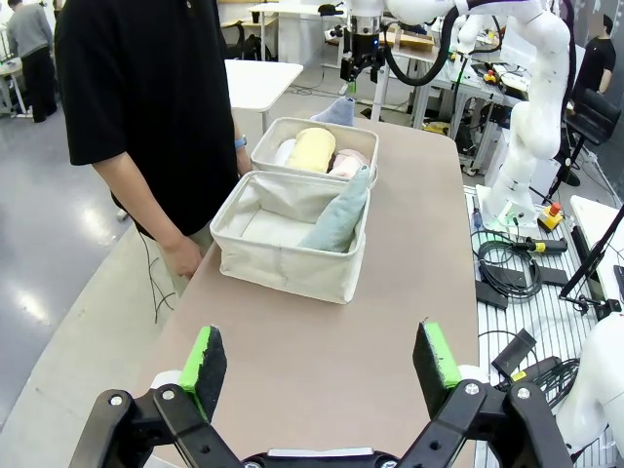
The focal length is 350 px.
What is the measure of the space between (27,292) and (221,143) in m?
1.808

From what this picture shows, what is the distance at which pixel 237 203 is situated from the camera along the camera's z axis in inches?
30.11

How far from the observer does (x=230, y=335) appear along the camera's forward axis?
0.620 metres

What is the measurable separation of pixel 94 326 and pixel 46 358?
1.100 ft

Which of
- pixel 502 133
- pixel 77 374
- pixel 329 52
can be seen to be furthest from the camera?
pixel 329 52

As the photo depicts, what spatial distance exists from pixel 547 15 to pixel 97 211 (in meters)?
2.587

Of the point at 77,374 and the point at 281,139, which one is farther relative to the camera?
the point at 77,374

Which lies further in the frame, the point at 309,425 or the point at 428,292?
the point at 428,292

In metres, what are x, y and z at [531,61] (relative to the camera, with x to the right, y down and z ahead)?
(1.614, -1.275, 1.985)

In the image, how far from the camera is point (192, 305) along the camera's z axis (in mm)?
660

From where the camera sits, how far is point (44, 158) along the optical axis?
2611 millimetres

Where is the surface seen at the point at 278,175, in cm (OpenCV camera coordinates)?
(-7.1, -13.8, 77.3)

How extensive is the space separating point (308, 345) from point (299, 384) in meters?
0.078

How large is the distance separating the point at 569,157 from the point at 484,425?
274.5 centimetres

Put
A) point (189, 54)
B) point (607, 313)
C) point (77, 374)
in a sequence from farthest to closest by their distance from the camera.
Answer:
point (77, 374), point (607, 313), point (189, 54)

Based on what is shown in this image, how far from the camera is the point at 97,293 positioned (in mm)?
1681

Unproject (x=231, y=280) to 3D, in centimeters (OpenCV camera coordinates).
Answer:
(-16.1, 8.8, 70.8)

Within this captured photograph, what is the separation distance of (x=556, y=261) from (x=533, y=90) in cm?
56.0

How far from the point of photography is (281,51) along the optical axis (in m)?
3.899

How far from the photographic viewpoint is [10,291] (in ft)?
5.329

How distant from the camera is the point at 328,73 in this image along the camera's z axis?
424.0 cm

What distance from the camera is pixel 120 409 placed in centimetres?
8.6
